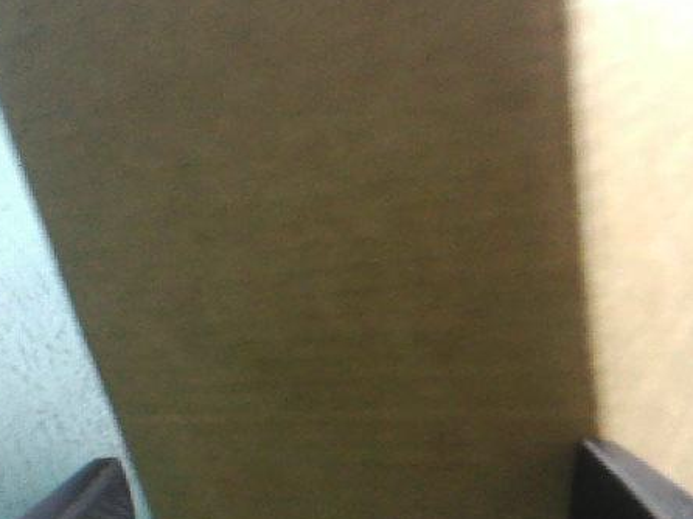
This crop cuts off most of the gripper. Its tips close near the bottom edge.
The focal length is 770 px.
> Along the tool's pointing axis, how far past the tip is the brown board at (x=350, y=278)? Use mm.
12 millimeters
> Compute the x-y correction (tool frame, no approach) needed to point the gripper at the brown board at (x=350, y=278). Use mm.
0 millimeters to the left, 33 millimeters up
